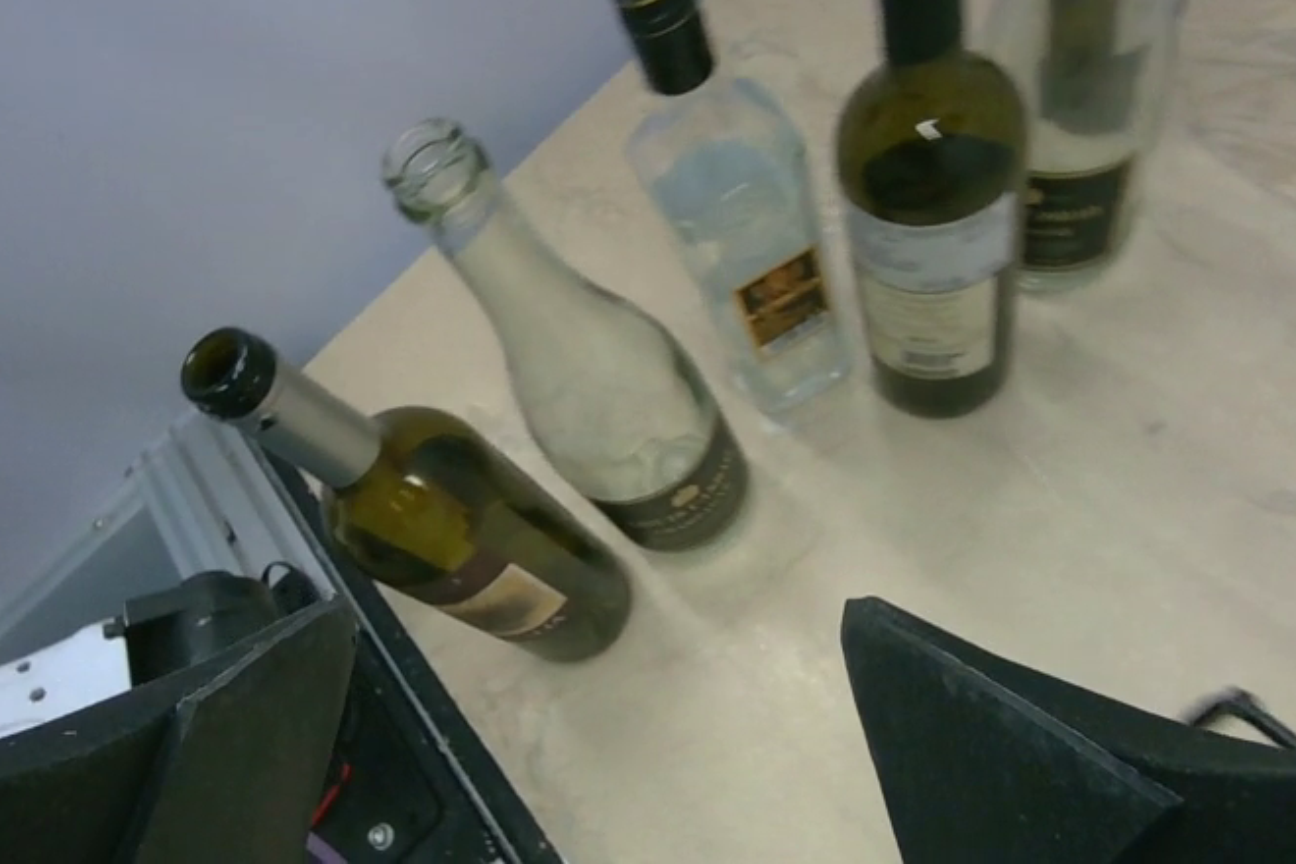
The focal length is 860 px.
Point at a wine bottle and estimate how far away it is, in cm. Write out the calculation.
Position in the image: (446, 525)
Edge pixels: (349, 556), (465, 423)
Span in the image = sqrt((465 - 349)**2 + (556 - 423)**2) = 176 px
Physical span ~ 6.7 cm
Depth = focal length * physical span / span in the image = 860 * 6.7 / 176 = 32.7 cm
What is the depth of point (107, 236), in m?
0.569
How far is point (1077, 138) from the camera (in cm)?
37.7
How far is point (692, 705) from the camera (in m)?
0.450
